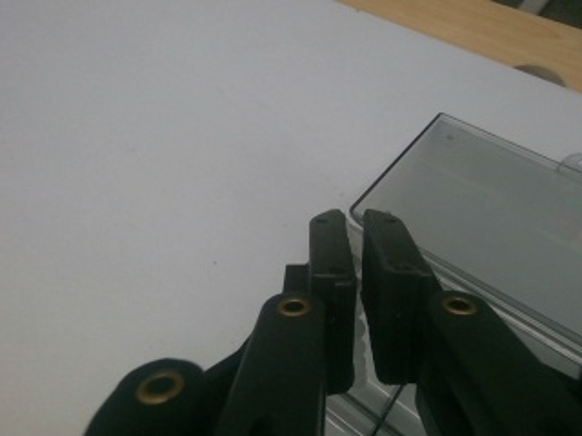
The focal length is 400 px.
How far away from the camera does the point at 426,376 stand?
0.228 feet

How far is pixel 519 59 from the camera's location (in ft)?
0.987

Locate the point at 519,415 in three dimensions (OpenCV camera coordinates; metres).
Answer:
(0.028, 0.024, 0.046)

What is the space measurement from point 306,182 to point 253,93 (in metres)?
0.091

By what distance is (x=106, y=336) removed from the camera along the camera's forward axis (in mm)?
218

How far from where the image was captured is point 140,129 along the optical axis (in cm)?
29.0

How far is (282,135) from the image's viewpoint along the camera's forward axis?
0.273m

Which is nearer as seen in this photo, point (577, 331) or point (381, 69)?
point (577, 331)

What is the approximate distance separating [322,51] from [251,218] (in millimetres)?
156

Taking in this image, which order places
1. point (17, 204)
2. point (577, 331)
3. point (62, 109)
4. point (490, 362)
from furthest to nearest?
point (62, 109), point (17, 204), point (577, 331), point (490, 362)

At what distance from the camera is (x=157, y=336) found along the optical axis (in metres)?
0.214

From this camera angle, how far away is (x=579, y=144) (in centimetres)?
24.3

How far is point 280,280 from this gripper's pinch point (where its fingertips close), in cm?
11.5

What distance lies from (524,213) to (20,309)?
11.63 inches

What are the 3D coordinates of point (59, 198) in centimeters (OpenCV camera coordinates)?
(-15.3, -1.3, 26.8)

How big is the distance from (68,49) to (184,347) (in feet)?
0.941

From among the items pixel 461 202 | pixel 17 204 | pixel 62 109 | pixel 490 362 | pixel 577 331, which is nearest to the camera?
pixel 490 362

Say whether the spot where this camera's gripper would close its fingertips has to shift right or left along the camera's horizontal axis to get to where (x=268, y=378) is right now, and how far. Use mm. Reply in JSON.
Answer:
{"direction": "left", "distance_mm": 18}

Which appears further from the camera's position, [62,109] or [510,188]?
[62,109]

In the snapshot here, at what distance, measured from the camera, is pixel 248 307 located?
21.6 cm

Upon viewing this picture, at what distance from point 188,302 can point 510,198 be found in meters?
0.197

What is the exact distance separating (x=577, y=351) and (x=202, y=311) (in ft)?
0.625

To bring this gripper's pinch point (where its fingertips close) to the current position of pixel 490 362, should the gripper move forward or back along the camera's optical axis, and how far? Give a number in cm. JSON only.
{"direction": "back", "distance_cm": 5.7}

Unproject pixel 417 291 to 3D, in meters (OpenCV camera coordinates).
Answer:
(0.024, 0.014, 0.075)

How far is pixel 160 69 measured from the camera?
0.321 meters

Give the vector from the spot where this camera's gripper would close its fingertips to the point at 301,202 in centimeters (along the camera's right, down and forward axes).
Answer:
(-0.8, -1.6, 13.3)
